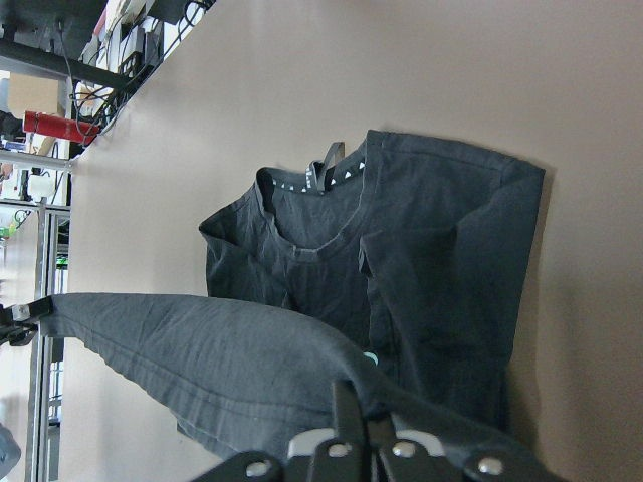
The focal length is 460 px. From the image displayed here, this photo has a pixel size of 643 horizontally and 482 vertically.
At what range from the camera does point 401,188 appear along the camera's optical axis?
0.395 m

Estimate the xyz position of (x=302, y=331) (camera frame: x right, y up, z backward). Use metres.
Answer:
(-0.009, -0.042, -0.212)

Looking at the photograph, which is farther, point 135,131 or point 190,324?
point 135,131

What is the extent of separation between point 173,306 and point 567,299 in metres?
0.249

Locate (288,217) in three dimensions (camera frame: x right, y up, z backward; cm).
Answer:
(-3.9, 2.5, -53.2)

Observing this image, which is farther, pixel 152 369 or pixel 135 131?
pixel 135 131

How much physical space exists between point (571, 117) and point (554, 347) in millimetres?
146

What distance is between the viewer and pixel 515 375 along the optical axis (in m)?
0.302

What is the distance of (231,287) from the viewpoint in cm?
57.8

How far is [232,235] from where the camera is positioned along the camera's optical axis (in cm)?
59.9

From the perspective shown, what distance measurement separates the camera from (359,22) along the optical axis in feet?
1.560

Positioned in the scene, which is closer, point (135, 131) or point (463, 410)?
point (463, 410)

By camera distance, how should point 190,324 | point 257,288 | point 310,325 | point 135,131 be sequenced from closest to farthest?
1. point 310,325
2. point 190,324
3. point 257,288
4. point 135,131

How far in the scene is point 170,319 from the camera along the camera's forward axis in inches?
11.57

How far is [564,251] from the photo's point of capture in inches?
11.45

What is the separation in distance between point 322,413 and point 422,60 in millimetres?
326

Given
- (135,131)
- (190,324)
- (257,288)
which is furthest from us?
(135,131)

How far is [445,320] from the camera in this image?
32.2cm

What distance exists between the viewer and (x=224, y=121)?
692 mm

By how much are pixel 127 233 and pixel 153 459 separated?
46.4 centimetres

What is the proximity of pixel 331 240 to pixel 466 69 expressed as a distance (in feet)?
0.640

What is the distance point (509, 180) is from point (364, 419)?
0.247m

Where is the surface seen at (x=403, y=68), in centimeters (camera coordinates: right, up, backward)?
(7.3, 15.5, -42.2)
